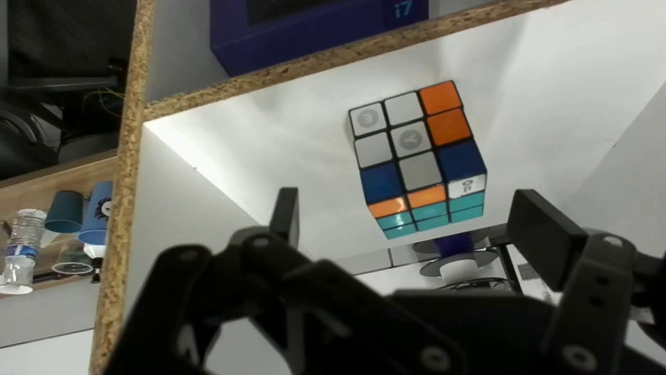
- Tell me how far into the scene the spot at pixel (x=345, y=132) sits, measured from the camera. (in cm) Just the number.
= 22.7
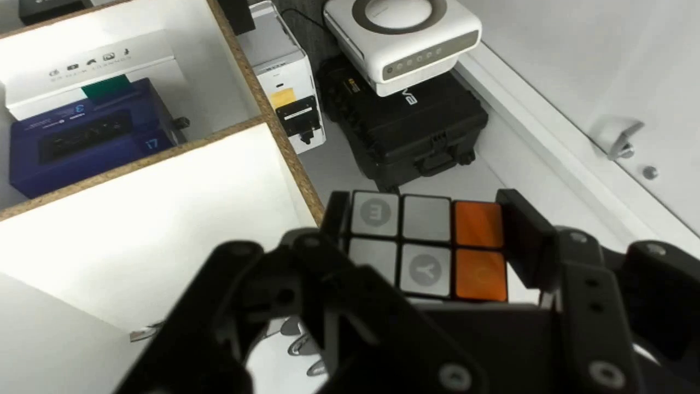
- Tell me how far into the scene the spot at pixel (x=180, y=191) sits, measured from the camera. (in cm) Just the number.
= 38.7
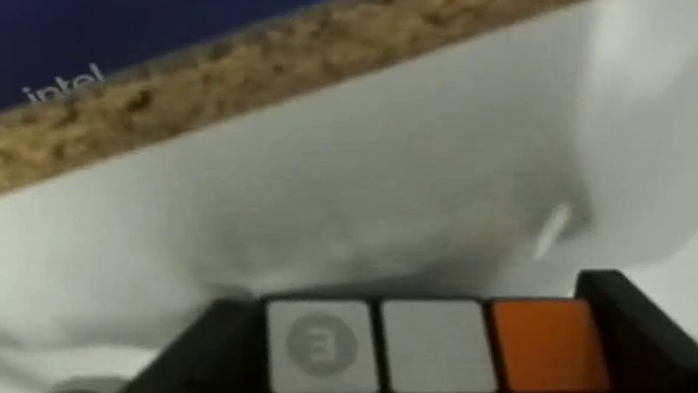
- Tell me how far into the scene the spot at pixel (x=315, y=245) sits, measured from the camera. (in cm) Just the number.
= 14.2
